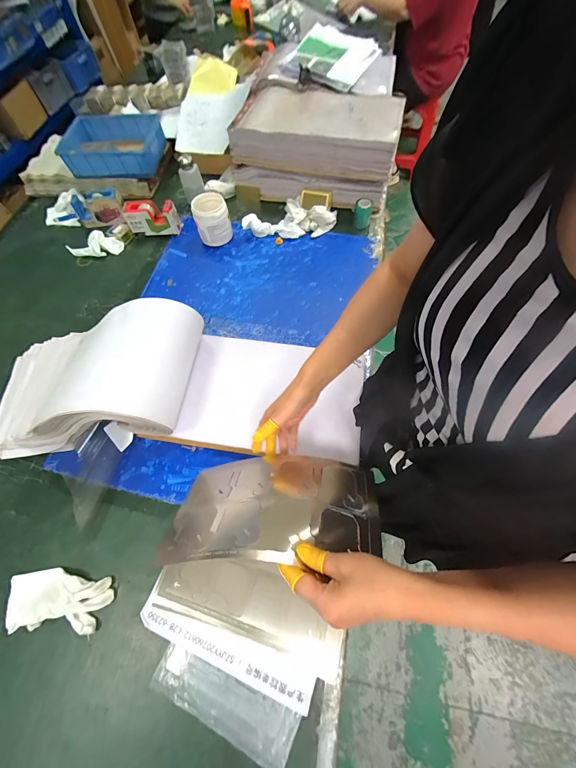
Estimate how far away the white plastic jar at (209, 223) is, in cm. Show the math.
Edge pixels: (204, 192), (220, 246)
Real size ~ 16.1 cm
Size in the image = sqrt((220 - 204)**2 + (246 - 192)**2) = 56 px
Focal length ~ 300 px
Distance = focal length * real size / size in the image = 300 * 16.1 / 56 = 86.2 cm
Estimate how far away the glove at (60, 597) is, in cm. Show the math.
Edge pixels: (8, 597), (114, 600)
Real size ~ 17.8 cm
Size in the image = sqrt((114 - 8)**2 + (600 - 597)**2) = 106 px
Distance = focal length * real size / size in the image = 300 * 17.8 / 106 = 50.4 cm
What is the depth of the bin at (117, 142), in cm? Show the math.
Edge pixels: (57, 146), (166, 146)
Real size ~ 34.3 cm
Size in the image = 166 - 57 = 109 px
Distance = focal length * real size / size in the image = 300 * 34.3 / 109 = 94.4 cm
